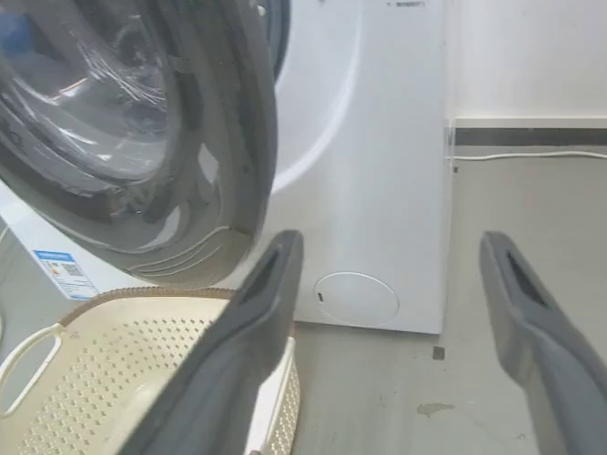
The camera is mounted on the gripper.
What's the camera depth reading for the point at x=335, y=113?
[A] 6 cm [B] 43 cm [C] 11 cm [D] 22 cm
B
What's the range from the camera to the point at x=390, y=409?
[A] 57 cm [B] 110 cm
A
Not the pixel distance, the real one: how far is the point at x=552, y=149 from the point at x=390, y=409?
[A] 324 cm [B] 68 cm [C] 148 cm [D] 706 cm
B
From the camera, how far is the point at x=299, y=175?
[A] 77 cm [B] 19 cm [C] 30 cm [D] 48 cm
D
What depth does the camera see the point at x=452, y=268 at?
[A] 72 cm [B] 40 cm [C] 231 cm [D] 129 cm
A
